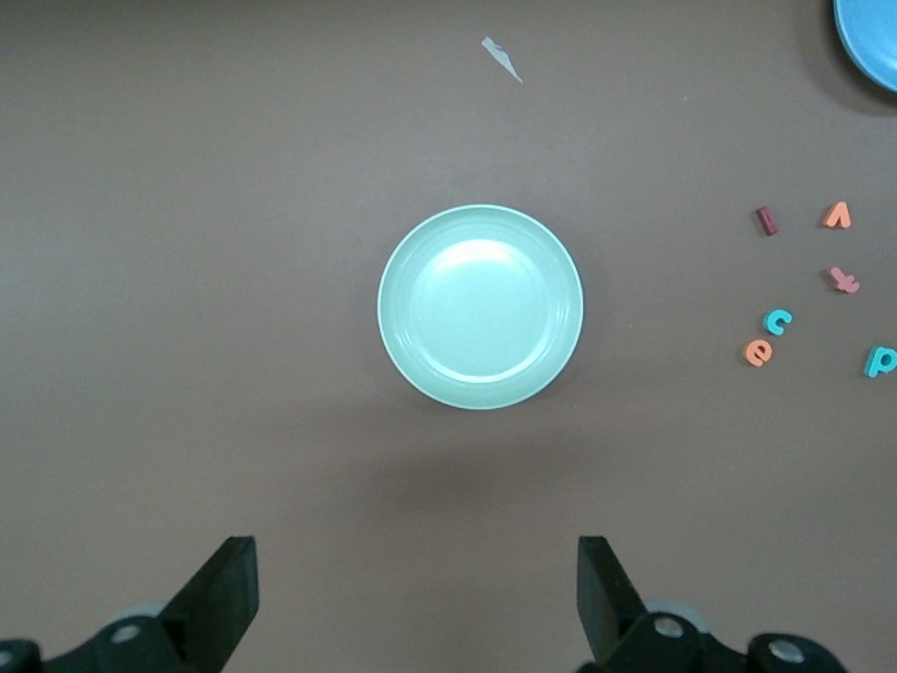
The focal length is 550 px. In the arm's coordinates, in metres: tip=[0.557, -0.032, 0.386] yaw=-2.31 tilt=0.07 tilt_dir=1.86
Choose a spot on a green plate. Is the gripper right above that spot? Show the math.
Green plate: at (481, 290)
Where the gripper would land: (456, 349)
Error right in the image ≈ 0.026 m
Error up in the image ≈ 0.058 m
Image right, in the arm's axes = (cos(yaw), sin(yaw)) = (cos(-2.31), sin(-2.31)) = (-0.674, -0.739)
Image up, in the arm's axes = (-sin(yaw), cos(yaw)) = (0.739, -0.674)
Move = error right × image right + error up × image up = 0.026 × (-0.674, -0.739) + 0.058 × (0.739, -0.674) = (0.025, -0.058) m
Goal = tip + move = (0.557, -0.032) + (0.025, -0.058) = (0.582, -0.090) m
Length of the move = √(0.025² + (-0.058)²) = 0.063 m
Lined up (within 0.02 m)? 0.063 ≥ 0.02, so no
